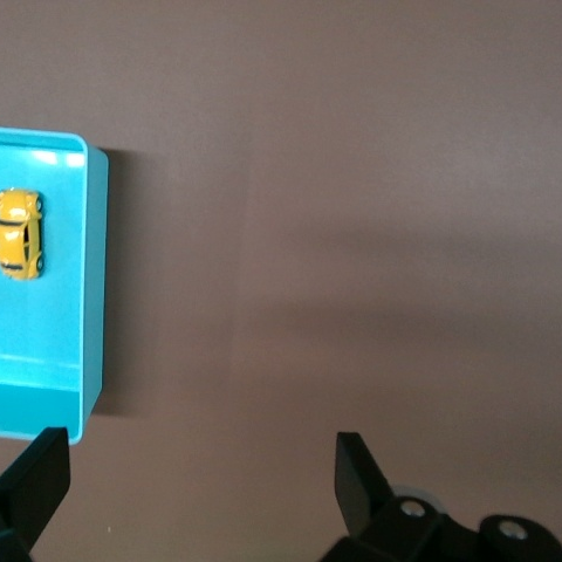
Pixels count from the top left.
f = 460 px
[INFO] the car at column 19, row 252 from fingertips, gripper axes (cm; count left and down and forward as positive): [+23, -7, +35]
